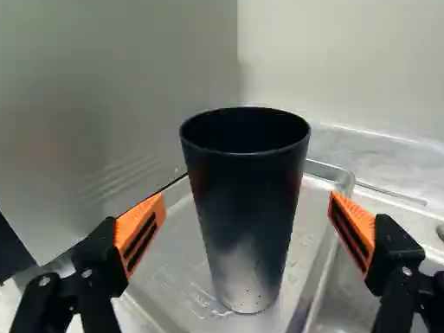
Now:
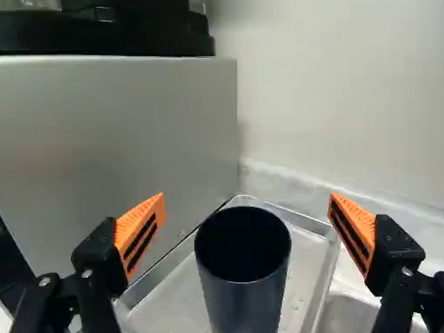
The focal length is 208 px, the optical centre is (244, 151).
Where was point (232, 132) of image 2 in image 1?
[232, 64]
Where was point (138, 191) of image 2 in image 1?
[119, 103]
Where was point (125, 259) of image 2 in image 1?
on the gripper
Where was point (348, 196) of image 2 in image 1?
[363, 136]
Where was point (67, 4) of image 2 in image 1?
out of view
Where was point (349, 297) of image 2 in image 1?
hidden
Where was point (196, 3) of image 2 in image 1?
out of view
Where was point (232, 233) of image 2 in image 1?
[233, 143]
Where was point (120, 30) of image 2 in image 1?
out of view
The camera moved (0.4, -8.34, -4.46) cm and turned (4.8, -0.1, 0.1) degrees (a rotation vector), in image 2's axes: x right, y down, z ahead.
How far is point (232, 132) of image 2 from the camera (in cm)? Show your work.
In image 1: (232, 64)
Lens distortion: small
With the camera's turn undone = (232, 64) rotated by (-4.8, 0.1, -0.1) degrees = (233, 84)
Parallax in y = 84 - 132 = -48 px
Pixels from centre = 84 - 151 = -67 px
Depth = (focal length * move down - pixels from centre * move ahead) / parallax = (208 * (-8.34) - (-67) * (-4.46)) / (-48) = (-1734.72 - 298.82) / (-48) = -2033.54 / (-48) = 42.4 cm
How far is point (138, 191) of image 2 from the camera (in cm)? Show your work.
In image 1: (119, 103)
Lens distortion: small
With the camera's turn undone = (119, 103) rotated by (-4.8, 0.1, -0.1) degrees = (121, 121)
Parallax in y = 121 - 191 = -70 px
Pixels from centre = 121 - 151 = -30 px
Depth = (focal length * move down - pixels from centre * move ahead) / parallax = (208 * (-8.34) - (-30) * (-4.46)) / (-70) = (-1734.72 - 133.8) / (-70) = -1868.52 / (-70) = 26.7 cm
